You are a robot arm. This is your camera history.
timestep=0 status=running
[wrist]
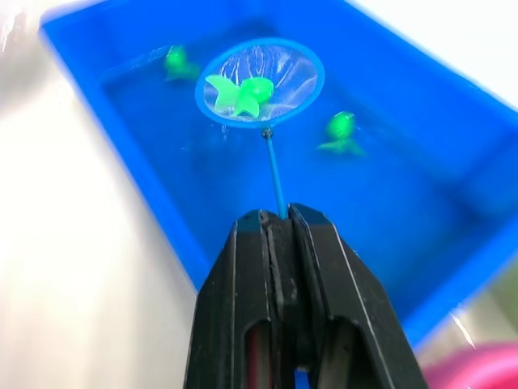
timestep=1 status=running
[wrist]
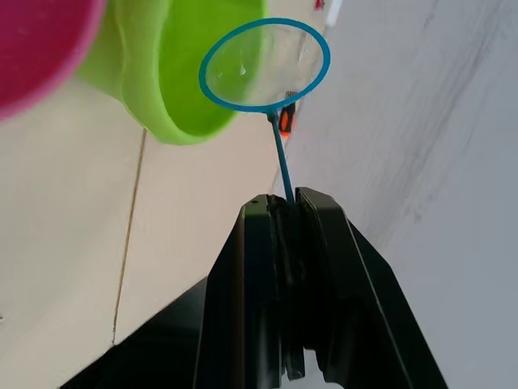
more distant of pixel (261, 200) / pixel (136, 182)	pixel (136, 182)
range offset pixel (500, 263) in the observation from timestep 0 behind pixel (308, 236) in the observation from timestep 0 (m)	0.064
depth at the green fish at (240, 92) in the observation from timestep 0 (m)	0.187
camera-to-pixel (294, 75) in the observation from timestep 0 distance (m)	0.185
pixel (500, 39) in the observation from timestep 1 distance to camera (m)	0.487
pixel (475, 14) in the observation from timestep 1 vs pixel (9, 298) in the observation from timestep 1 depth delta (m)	0.281
